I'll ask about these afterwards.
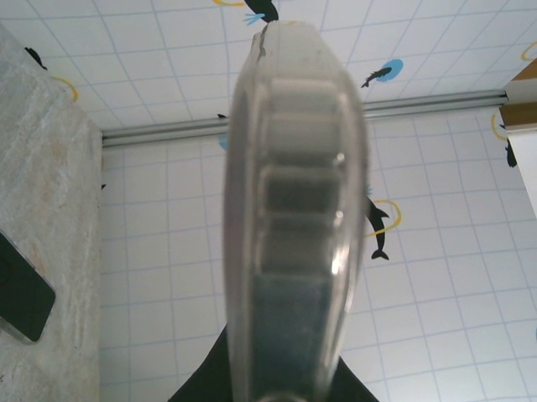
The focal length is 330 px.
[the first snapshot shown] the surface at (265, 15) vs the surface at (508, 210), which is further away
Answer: The surface at (508, 210).
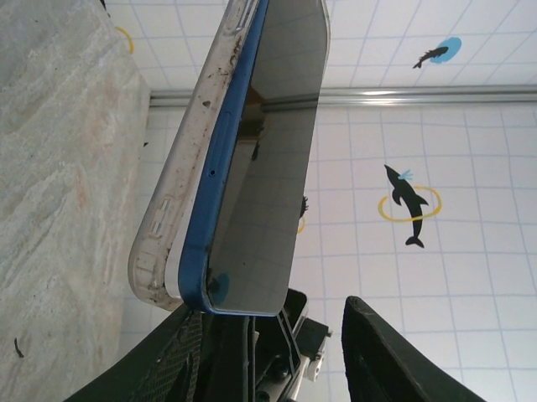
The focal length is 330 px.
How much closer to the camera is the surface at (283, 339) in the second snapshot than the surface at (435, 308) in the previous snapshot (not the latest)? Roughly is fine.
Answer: 53 centimeters.
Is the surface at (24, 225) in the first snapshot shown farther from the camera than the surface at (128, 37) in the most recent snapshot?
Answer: No.
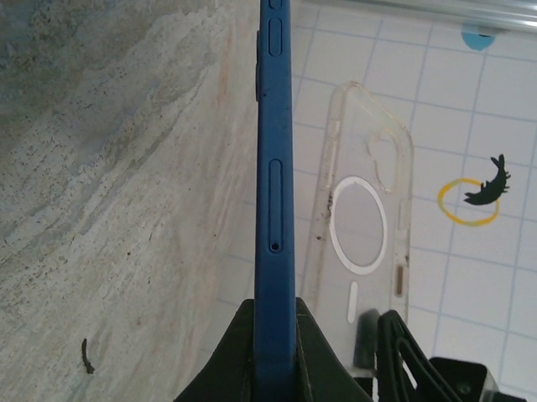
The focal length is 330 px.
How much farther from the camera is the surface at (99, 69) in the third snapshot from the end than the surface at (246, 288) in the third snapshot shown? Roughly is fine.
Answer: 9 centimeters.
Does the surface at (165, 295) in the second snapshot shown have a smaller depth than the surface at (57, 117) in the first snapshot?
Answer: Yes.
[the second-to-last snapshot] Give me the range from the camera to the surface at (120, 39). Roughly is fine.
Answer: 57 centimeters.
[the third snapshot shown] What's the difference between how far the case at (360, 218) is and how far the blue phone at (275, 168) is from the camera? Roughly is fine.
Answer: 10 centimeters.
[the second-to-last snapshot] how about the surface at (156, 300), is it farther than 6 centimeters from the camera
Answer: Yes.
